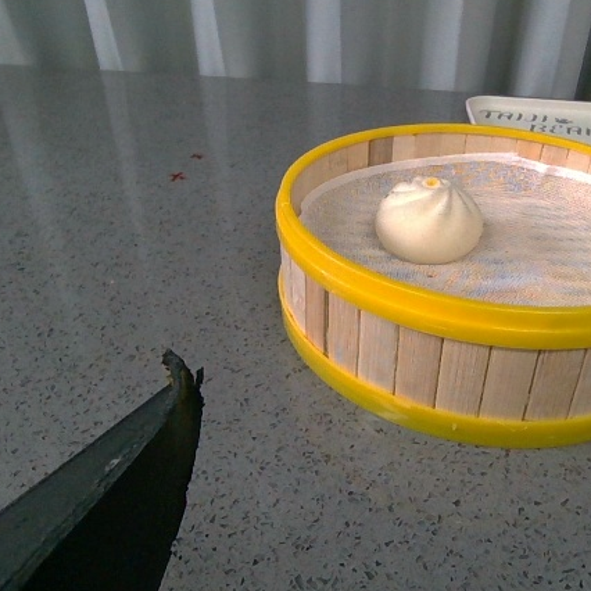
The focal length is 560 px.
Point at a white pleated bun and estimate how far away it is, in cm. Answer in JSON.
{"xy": [429, 222], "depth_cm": 28.0}
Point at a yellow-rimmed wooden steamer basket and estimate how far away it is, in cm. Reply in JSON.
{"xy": [489, 355], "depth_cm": 20.3}
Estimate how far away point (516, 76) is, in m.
0.737
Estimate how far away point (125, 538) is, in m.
0.075
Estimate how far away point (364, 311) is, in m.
0.215
